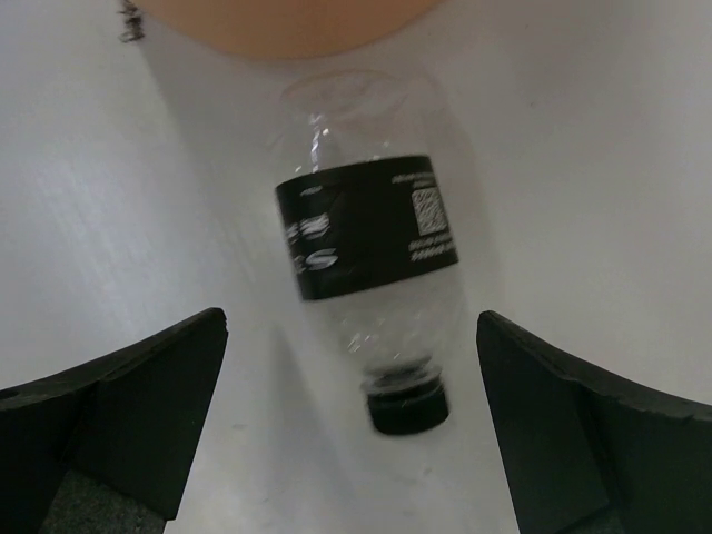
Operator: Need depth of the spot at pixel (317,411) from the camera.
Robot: about 19.9 cm
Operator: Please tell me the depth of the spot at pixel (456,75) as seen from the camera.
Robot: about 20.5 cm
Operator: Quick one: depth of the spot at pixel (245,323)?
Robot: about 20.2 cm
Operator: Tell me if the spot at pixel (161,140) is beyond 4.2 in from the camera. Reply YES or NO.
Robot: YES
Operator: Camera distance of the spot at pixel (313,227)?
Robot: about 14.5 cm
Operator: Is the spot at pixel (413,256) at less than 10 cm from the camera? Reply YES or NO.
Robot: NO
